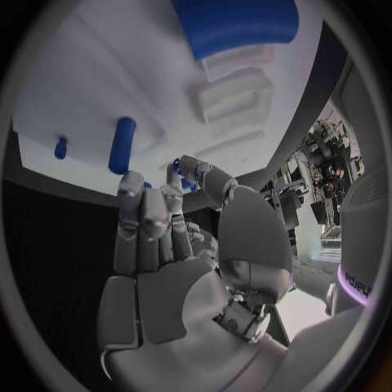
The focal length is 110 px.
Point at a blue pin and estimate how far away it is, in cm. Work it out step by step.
Pixel: (123, 146)
Edges: (117, 174), (126, 117)
Size in pixels = sqrt((126 - 117)^2 + (174 - 117)^2) = 58 px
Actual size: about 4.0 cm
Distance from the camera = focal length * actual size / size in pixels = 110 * 4.0 / 58 = 7.6 cm
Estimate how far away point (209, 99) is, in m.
0.079
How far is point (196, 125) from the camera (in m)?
0.118
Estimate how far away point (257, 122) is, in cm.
9.8
